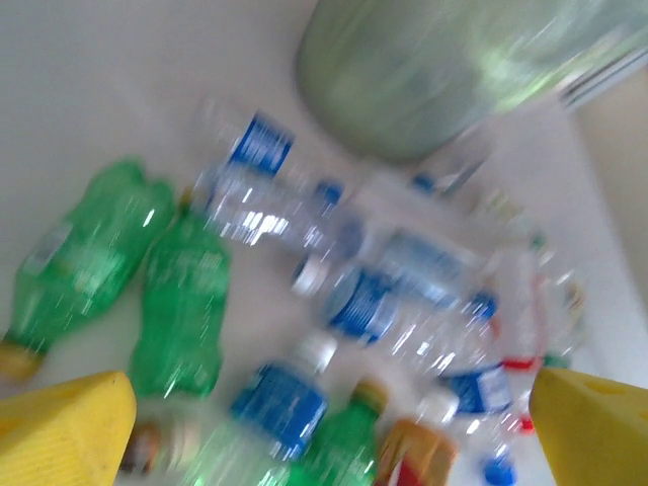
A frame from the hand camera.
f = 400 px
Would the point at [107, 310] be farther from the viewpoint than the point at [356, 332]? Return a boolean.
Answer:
false
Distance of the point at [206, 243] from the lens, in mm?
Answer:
296 mm
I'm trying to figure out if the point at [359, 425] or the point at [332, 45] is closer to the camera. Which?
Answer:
the point at [359, 425]
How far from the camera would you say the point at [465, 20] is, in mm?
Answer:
285 mm
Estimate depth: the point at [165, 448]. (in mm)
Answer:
257 mm
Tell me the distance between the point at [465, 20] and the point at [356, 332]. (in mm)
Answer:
256 mm
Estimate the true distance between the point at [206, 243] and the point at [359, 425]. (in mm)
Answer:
185 mm
